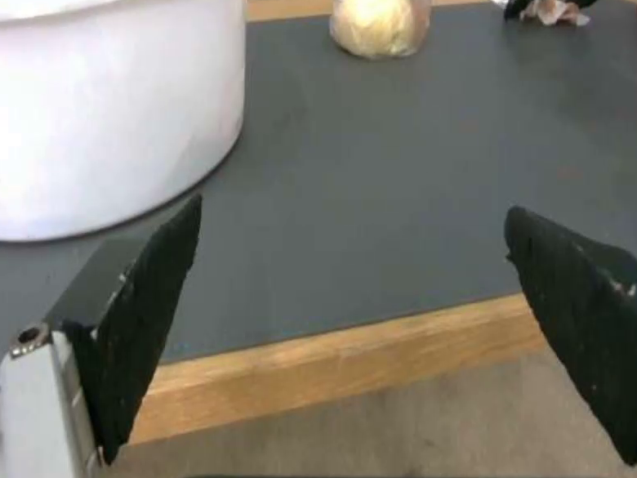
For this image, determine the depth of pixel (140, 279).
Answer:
3.7 inches
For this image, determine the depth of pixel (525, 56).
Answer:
14.1 inches
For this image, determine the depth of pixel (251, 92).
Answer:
12.7 inches
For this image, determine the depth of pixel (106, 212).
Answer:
7.8 inches
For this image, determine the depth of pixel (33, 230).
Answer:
7.6 inches
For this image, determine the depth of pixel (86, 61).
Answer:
6.2 inches
